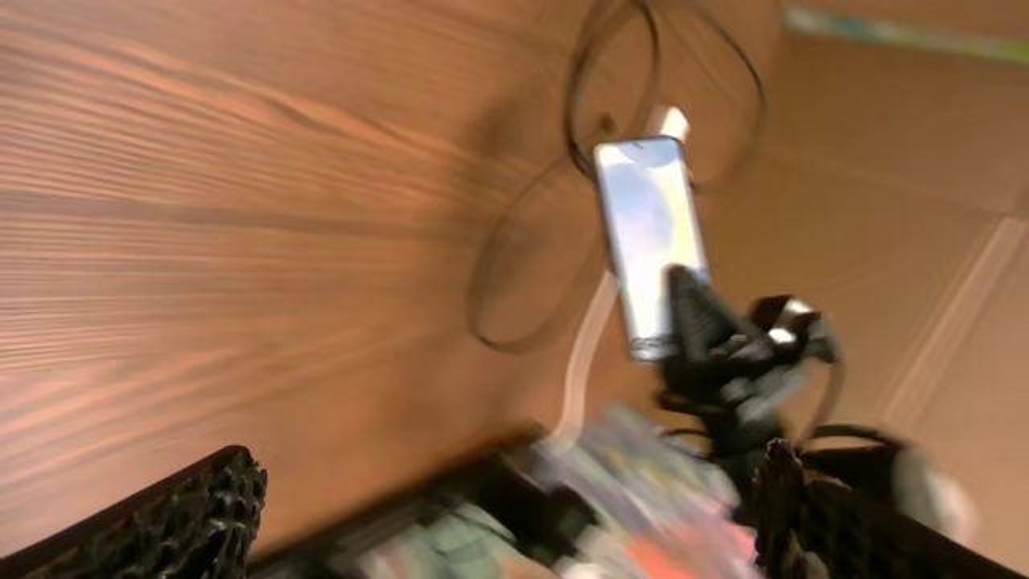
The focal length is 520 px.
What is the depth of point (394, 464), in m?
0.541
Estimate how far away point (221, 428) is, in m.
0.357
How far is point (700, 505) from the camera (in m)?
1.101
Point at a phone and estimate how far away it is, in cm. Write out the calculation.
Location: (655, 240)
Opposite edges: (634, 140), (673, 329)
Apparent span = √((673 − 634)² + (329 − 140)²) = 193 px
Actual span ≈ 13.8 cm
Distance = focal length × actual span / apparent span = 520 × 13.8 / 193 = 37.2 cm
